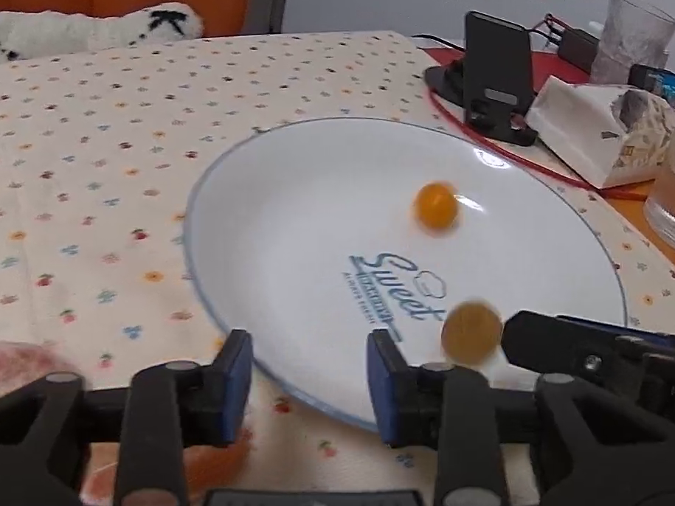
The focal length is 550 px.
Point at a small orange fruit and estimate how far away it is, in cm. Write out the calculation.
Location: (437, 206)
Endpoints: (436, 181), (436, 232)
Size in pixels = 232 - 181 = 51 px
Actual size ≈ 2.8 cm
Distance = focal length * actual size / size in pixels = 550 * 2.8 / 51 = 30.2 cm
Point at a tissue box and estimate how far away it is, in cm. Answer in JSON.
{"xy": [598, 133], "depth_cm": 35.7}
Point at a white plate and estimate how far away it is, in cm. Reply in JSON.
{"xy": [288, 237], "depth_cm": 27.2}
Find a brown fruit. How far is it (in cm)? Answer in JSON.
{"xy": [473, 330], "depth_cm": 20.7}
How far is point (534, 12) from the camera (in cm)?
94.5
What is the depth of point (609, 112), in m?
0.348
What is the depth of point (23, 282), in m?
0.230
